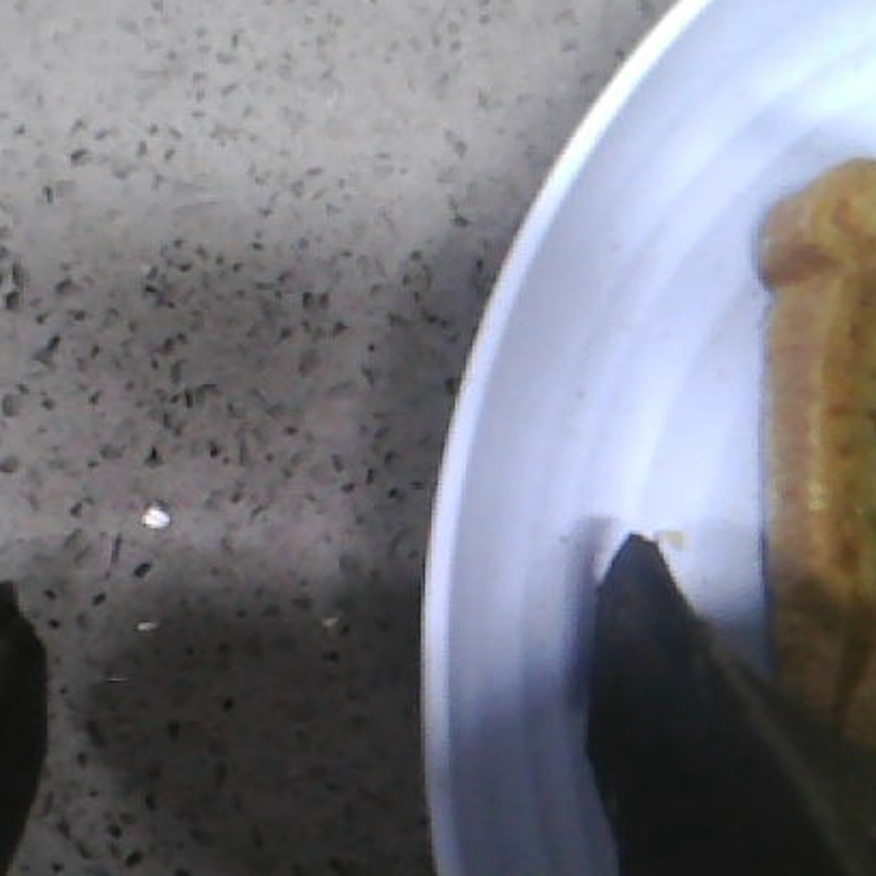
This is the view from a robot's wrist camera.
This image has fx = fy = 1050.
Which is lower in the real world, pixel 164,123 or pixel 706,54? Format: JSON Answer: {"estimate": "pixel 164,123"}
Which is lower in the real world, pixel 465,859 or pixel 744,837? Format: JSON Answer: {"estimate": "pixel 465,859"}
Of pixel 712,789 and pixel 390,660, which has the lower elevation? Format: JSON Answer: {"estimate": "pixel 390,660"}
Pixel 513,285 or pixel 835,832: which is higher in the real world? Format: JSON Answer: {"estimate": "pixel 835,832"}
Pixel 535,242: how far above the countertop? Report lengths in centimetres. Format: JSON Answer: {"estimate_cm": 3.1}
